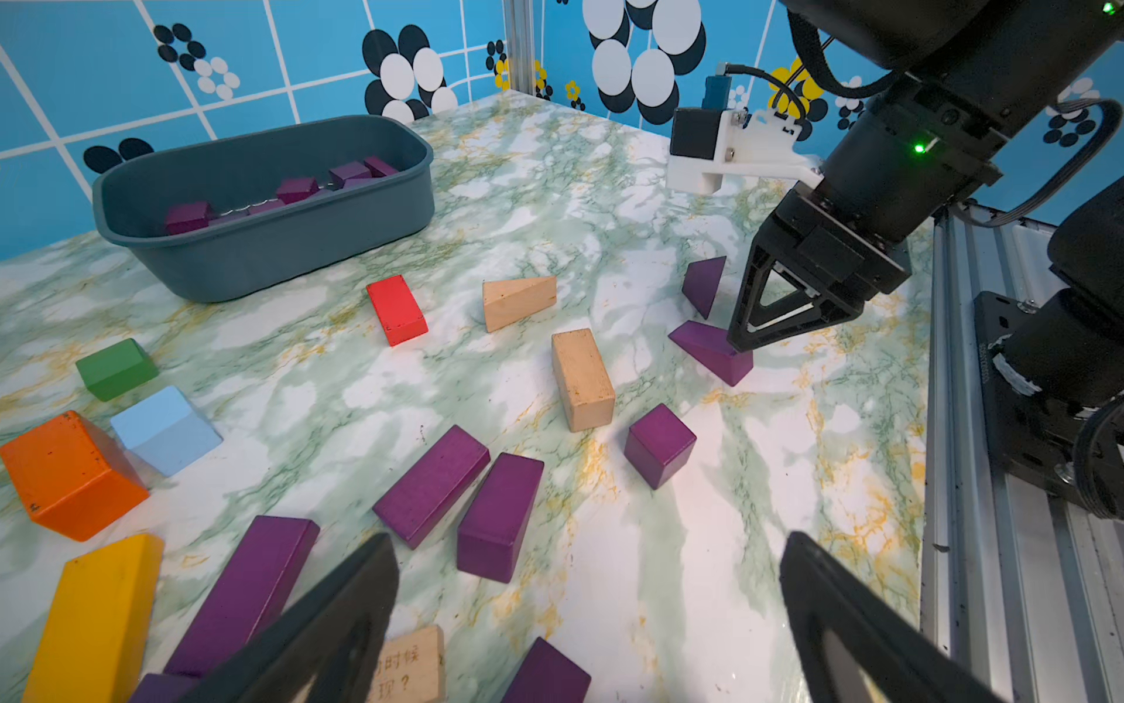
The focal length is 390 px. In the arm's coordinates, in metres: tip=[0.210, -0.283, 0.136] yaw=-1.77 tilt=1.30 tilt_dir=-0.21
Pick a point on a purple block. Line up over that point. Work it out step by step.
Purple block: at (545, 672)
Where the gripper would land: (569, 660)
Error right in the image ≈ -0.010 m
Error up in the image ≈ -0.004 m
Image right, in the arm's axes = (cos(yaw), sin(yaw)) = (cos(-1.77), sin(-1.77)) = (-0.198, -0.980)
Image up, in the arm's axes = (-sin(yaw), cos(yaw)) = (0.980, -0.198)
Move = error right * image right + error up * image up = -0.010 * (-0.198, -0.980) + (-0.004) * (0.980, -0.198) = (-0.002, 0.011) m
New position = tip + move = (0.210, -0.283) + (-0.002, 0.011) = (0.208, -0.272) m
Length of the move = sqrt((-0.002)^2 + 0.011^2) = 0.011 m
Lined up to begin with (within 0.02 m)? 0.011 < 0.02, so yes
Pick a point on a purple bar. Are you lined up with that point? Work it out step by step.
Purple bar: at (500, 516)
Where the gripper would land: (569, 660)
Error right in the image ≈ -0.037 m
Error up in the image ≈ 0.053 m
Image right, in the arm's axes = (cos(yaw), sin(yaw)) = (cos(-1.77), sin(-1.77)) = (-0.198, -0.980)
Image up, in the arm's axes = (-sin(yaw), cos(yaw)) = (0.980, -0.198)
Move = error right * image right + error up * image up = -0.037 * (-0.198, -0.980) + 0.053 * (0.980, -0.198) = (0.059, 0.026) m
New position = tip + move = (0.210, -0.283) + (0.059, 0.026) = (0.269, -0.257) m
Length of the move = sqrt(0.059^2 + 0.026^2) = 0.064 m
Lined up (within 0.02 m)? 0.064 >= 0.02, so no
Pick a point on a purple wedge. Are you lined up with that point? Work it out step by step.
Purple wedge: at (712, 355)
Where the gripper would land: (569, 660)
Error right in the image ≈ 0.103 m
Error up in the image ≈ 0.169 m
Image right, in the arm's axes = (cos(yaw), sin(yaw)) = (cos(-1.77), sin(-1.77)) = (-0.198, -0.980)
Image up, in the arm's axes = (-sin(yaw), cos(yaw)) = (0.980, -0.198)
Move = error right * image right + error up * image up = 0.103 * (-0.198, -0.980) + 0.169 * (0.980, -0.198) = (0.145, -0.134) m
New position = tip + move = (0.210, -0.283) + (0.145, -0.134) = (0.355, -0.417) m
Length of the move = sqrt(0.145^2 + (-0.134)^2) = 0.197 m
Lined up (within 0.02 m)? 0.197 >= 0.02, so no
